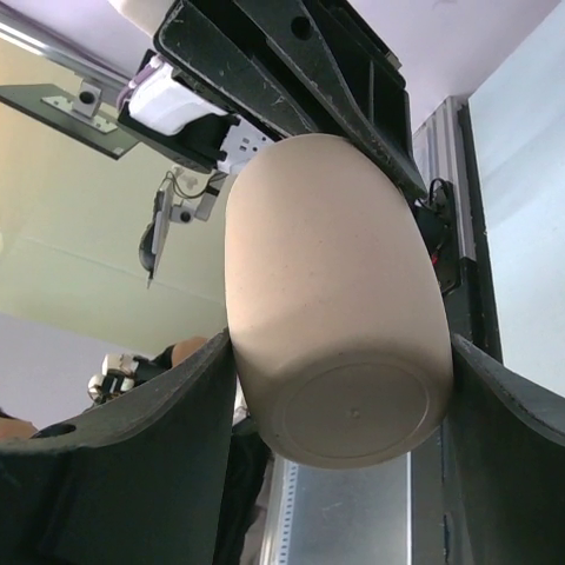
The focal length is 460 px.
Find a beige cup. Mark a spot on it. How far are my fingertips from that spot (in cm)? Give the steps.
Where the fingertips would meet: pixel (344, 337), depth ~ 14.9 cm
Beige cup: pixel (338, 323), depth ~ 10.7 cm
Ahead = object depth - fingertip depth = 10.7 - 14.9 = -4.2 cm
Right of the fingertips ~ -0.1 cm
Down from the fingertips ~ -0.8 cm
Straight-line distance = sqrt(ahead**2 + right**2 + down**2) = sqrt((-4.2)**2 + (-0.1)**2 + (-0.8)**2) = 4.3 cm
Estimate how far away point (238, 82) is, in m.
0.186
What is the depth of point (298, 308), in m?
0.111
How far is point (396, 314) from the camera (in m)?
0.111
